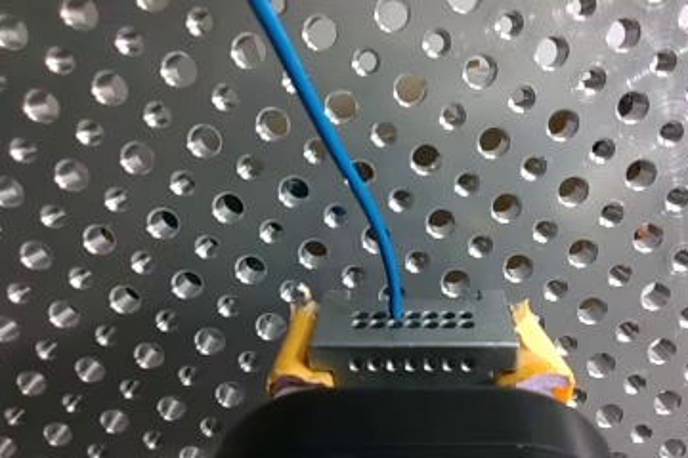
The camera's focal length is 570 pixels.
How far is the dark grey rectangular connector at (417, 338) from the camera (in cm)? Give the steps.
Real size ≈ 4.1 cm
Endpoints: (312, 338), (516, 338)
Size in pixels = 516 − 312 = 204 px
Depth = focal length × real size ÷ size in pixels = 570 × 4.1 ÷ 204 = 11.5 cm
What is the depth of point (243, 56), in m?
0.16
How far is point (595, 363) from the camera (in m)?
0.19
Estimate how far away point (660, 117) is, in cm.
16.6
